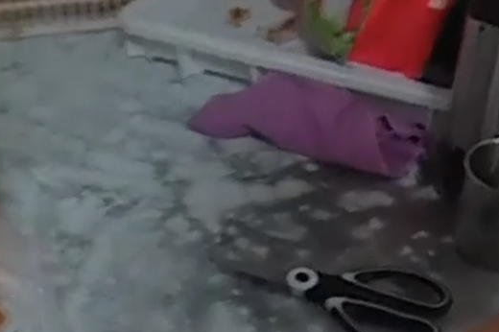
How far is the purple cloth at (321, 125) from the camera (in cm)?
79.9
